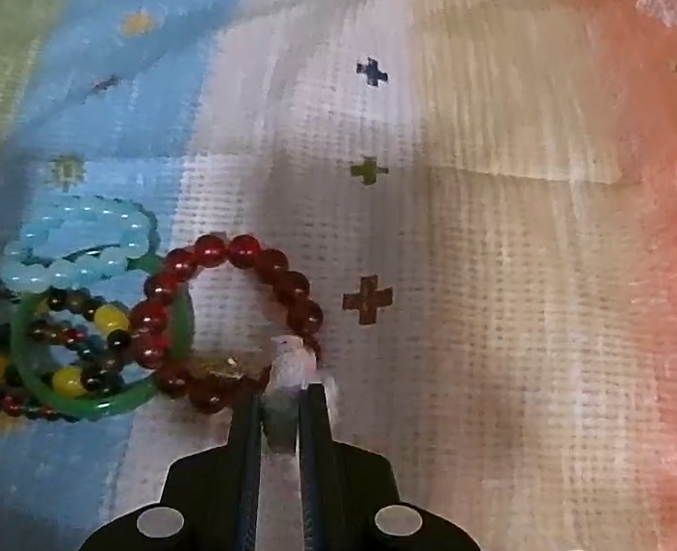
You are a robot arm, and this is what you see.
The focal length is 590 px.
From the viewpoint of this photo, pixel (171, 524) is 7.6 cm away.
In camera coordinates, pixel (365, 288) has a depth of 22.3 cm.
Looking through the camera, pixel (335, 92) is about 26.4 cm away.
